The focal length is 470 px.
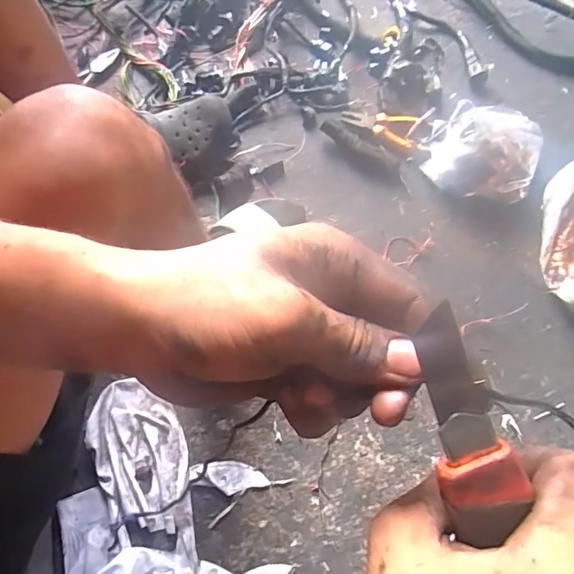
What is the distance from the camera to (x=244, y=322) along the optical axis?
157 millimetres

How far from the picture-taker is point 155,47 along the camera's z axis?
87.2 cm

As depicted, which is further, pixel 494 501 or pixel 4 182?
pixel 4 182

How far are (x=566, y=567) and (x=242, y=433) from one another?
0.585 m

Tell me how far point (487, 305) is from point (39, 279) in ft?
2.277

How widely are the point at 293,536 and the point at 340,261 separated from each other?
59.0 centimetres

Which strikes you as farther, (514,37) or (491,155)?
(514,37)

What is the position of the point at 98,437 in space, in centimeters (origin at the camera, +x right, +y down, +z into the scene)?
(-27.2, 21.6, 67.3)

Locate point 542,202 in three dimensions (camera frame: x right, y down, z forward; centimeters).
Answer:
(41.4, -13.8, 76.0)

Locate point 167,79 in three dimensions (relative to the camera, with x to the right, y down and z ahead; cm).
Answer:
(-21.9, -38.2, 84.1)

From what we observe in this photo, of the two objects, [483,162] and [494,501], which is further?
[483,162]

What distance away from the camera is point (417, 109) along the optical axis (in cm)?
81.9

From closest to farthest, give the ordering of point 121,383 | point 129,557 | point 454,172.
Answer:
point 129,557 < point 121,383 < point 454,172

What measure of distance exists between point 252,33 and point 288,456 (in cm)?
76.0

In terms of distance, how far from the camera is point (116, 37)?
0.869m

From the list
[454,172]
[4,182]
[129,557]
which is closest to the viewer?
[4,182]

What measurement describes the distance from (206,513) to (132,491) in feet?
0.354

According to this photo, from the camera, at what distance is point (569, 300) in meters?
0.711

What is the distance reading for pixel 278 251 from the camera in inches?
6.82

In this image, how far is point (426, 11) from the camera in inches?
35.77

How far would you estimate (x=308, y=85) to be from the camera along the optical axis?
85.9 cm

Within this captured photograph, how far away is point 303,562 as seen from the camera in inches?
25.29

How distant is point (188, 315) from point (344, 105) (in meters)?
0.782
